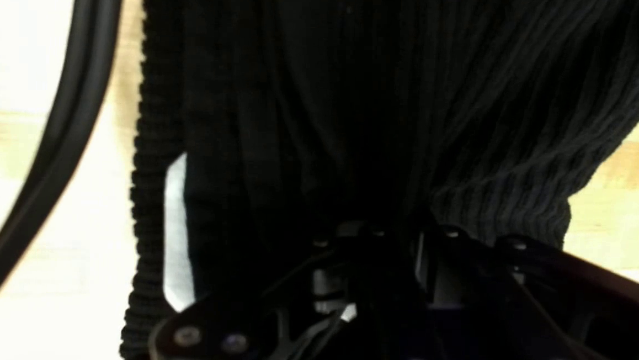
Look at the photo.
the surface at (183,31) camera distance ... 5 in.
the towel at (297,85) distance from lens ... 6 in.
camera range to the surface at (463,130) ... 6 in.
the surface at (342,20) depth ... 6 in.
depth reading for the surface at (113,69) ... 6 in.
